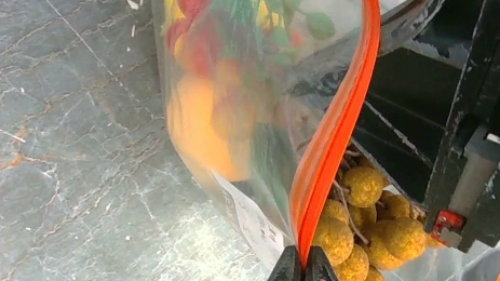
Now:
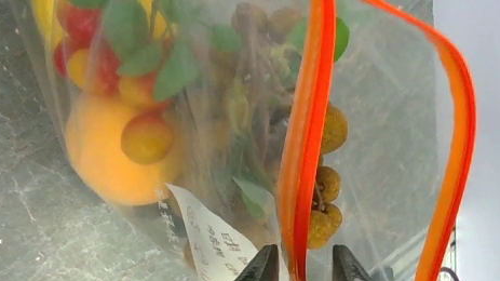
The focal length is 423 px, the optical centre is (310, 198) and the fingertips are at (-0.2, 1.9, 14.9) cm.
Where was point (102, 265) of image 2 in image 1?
[213, 256]
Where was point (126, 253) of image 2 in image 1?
[234, 245]
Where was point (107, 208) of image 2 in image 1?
[214, 203]
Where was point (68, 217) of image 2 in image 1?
[181, 214]
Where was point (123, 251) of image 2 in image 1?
[231, 243]
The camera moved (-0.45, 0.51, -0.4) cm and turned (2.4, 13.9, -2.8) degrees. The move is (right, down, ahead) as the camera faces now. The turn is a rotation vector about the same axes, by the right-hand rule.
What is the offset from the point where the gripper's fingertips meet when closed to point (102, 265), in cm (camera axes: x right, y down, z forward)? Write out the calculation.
In image 1: (213, 256)
Lens distortion: small, but the shift is too small to rely on once the turn is undone
Estimated depth ~ 32.2 cm
Right of the camera ~ -16.0 cm
Down from the camera ~ 5.2 cm
Offset = (right, down, depth) - fingertips = (-16.0, 5.2, 32.2) - (-0.2, 1.9, 14.9) = (-15.8, 3.3, 17.3) cm
Between the fingers? no
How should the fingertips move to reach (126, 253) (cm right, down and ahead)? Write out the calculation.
In image 1: (234, 245)
Lens distortion: small
With the camera's turn undone = (234, 245) rotated by (-2.4, -13.9, 2.8) degrees = (117, 261)
Shift in x = 117 - 126 = -9 px, too small to triangulate
Estimated depth ~ 33.5 cm
Right of the camera = (x - centre x) * depth / focal length = (126 - 310) * 33.5 / 423 = -14.6 cm
Down from the camera = (y - centre y) * depth / focal length = (253 - 198) * 33.5 / 423 = 4.4 cm
Offset = (right, down, depth) - fingertips = (-14.6, 4.4, 33.5) - (-0.2, 1.9, 14.9) = (-14.4, 2.5, 18.6) cm
Between the fingers? no
